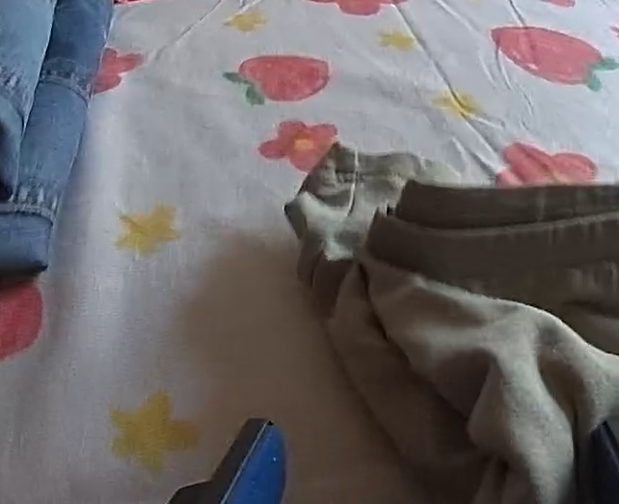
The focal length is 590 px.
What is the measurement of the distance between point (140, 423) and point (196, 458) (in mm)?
19

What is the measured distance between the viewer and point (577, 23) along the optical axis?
0.363 metres

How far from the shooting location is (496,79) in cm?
29.3

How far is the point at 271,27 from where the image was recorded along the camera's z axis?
323mm

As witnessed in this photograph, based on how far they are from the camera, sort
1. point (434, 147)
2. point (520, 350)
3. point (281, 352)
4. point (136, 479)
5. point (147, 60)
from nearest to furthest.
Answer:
point (520, 350) → point (136, 479) → point (281, 352) → point (434, 147) → point (147, 60)

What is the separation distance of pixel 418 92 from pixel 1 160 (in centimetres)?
19.1

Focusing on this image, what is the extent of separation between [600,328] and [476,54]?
0.694ft

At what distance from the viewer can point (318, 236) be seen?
17.8 centimetres

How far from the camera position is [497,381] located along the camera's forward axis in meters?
0.116

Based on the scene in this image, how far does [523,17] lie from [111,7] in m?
0.259

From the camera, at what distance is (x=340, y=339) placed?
16.3 centimetres

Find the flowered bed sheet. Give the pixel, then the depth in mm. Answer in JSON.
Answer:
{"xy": [278, 314], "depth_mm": 183}

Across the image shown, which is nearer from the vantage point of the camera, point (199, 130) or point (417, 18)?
point (199, 130)

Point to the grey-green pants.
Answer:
(605,333)

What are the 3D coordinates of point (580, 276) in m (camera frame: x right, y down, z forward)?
(0.073, 0.006, 0.151)

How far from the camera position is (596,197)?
0.154 metres

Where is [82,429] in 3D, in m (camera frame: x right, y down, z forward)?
(-0.065, 0.047, 0.154)

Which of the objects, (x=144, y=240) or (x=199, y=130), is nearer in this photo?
(x=144, y=240)

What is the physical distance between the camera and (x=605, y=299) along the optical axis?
0.494 feet
